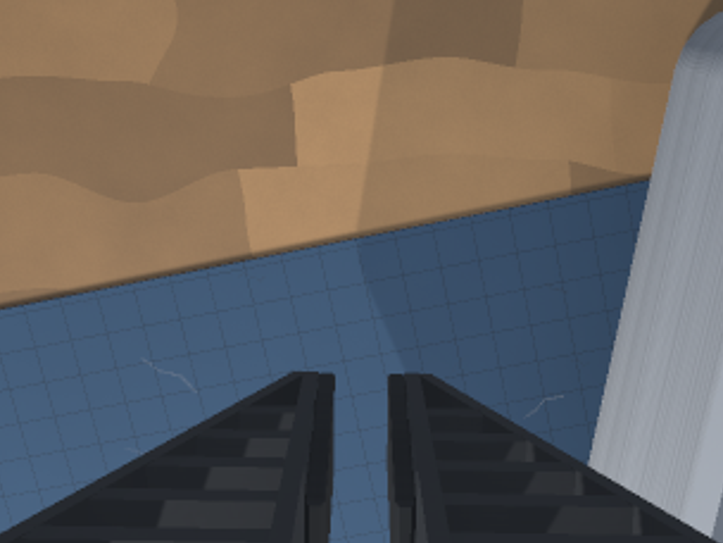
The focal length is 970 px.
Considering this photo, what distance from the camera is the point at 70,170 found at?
301 millimetres

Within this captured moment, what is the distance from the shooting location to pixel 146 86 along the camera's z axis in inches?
11.55

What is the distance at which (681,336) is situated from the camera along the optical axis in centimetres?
25.6

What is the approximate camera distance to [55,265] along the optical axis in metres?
0.31

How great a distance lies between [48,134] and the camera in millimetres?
298

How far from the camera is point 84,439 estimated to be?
326 millimetres
